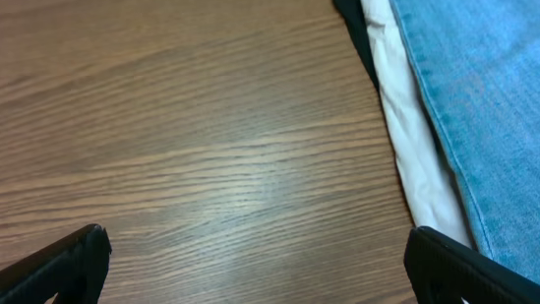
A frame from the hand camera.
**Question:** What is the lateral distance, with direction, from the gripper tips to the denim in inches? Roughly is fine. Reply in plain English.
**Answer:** The left/right gap between the gripper fingers and the denim measures 8 inches to the right.

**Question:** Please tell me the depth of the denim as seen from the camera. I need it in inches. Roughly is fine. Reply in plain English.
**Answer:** The scene depth at the denim is 11 inches.

